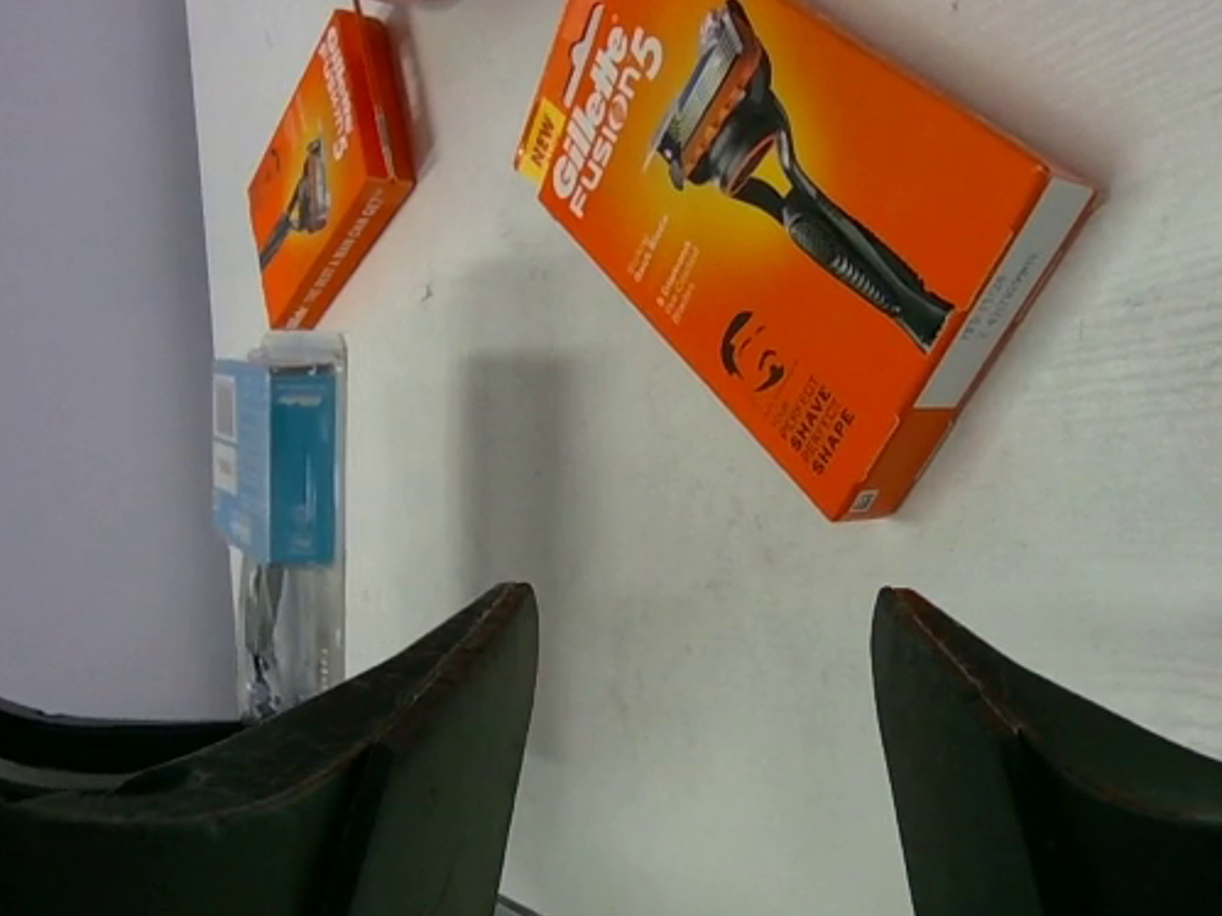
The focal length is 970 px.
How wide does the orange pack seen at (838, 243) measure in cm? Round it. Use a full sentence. The orange pack seen at (838, 243) is approximately 10 cm in width.
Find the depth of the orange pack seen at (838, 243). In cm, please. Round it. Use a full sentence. The distance between the lens and the orange pack seen at (838, 243) is 24 cm.
